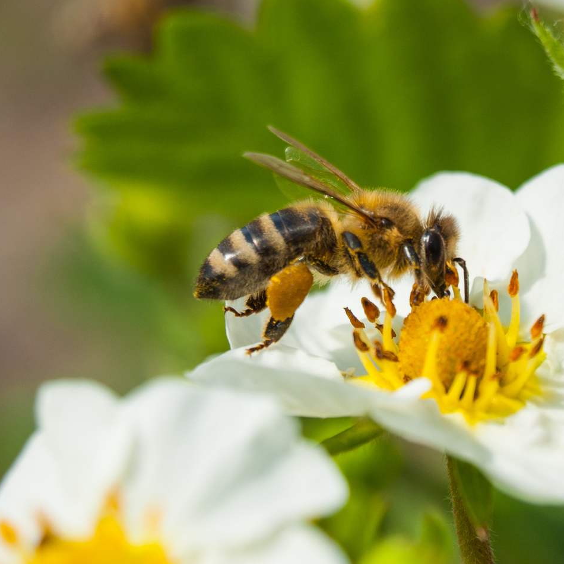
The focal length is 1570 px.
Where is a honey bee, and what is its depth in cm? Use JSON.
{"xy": [327, 244], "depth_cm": 8.3}
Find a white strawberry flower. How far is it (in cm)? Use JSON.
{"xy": [523, 351], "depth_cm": 7.3}
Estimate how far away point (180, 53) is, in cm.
9.6
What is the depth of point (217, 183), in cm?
9.9
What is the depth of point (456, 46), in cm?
9.6
